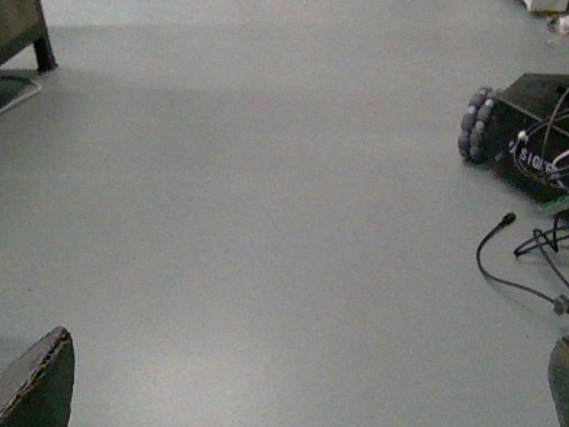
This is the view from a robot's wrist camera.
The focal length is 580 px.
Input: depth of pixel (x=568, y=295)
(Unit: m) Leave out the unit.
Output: 0.871
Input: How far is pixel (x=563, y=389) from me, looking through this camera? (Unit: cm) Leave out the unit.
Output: 9.7
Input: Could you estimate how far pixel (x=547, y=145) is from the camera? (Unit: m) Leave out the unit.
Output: 1.008
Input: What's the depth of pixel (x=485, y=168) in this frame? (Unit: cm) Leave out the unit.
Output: 122.4
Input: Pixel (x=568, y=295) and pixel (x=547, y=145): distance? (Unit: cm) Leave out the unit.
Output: 27.7
